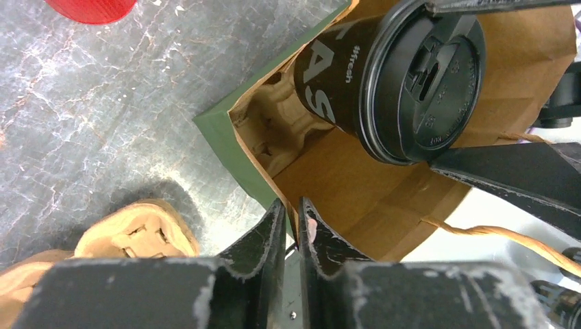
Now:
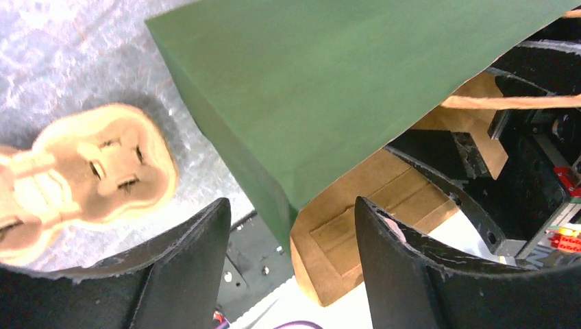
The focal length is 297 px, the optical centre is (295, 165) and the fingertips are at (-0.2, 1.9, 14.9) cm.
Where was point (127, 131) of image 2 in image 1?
[149, 219]
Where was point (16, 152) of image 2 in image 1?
[62, 257]
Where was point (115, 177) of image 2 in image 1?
[146, 257]
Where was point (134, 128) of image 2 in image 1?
[154, 216]
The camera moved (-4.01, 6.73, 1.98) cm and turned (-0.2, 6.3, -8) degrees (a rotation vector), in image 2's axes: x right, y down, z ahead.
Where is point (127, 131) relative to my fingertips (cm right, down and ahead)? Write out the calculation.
Same point in image 1: (149, 219)
Lens distortion: small
Without the rotation = (149, 219) rotated by (0.2, -6.3, 8) degrees = (100, 197)
Disparity in y = 197 − 131 = 66 px
Pixels from centre = 197 − 165 = 32 px
Depth = (focal length × move down − pixels from centre × move ahead) / disparity = (297 × 6.73 − 32 × 1.98) / 66 = (1998.81 − 63.36) / 66 = 1935.45 / 66 = 29.3 cm
Right of the camera ≈ -16.7 cm
Down from the camera ≈ -3.3 cm
From the fingertips = (right, down, depth) − fingertips = (-16.7, -3.3, 29.3) − (-0.2, 1.9, 14.9) = (-16.5, -5.2, 14.4) cm
Would closing now pinch that exact spot? no
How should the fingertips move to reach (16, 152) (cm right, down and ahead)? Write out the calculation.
Same point in image 1: (62, 257)
Lens distortion: small
Without the rotation = (62, 257) rotated by (0.2, -6.3, 8) degrees = (-8, 226)
Disparity in y = 226 − 152 = 74 px
Pixels from centre = 226 − 165 = 61 px
Depth = (focal length × move down − pixels from centre × move ahead) / disparity = (297 × 6.73 − 61 × 1.98) / 74 = (1998.81 − 120.78) / 74 = 1878.03 / 74 = 25.4 cm
Right of the camera ≈ -24.2 cm
Down from the camera ≈ -1.1 cm
From the fingertips = (right, down, depth) − fingertips = (-24.2, -1.1, 25.4) − (-0.2, 1.9, 14.9) = (-24.0, -3.0, 10.5) cm
Would closing now pinch that exact spot? no
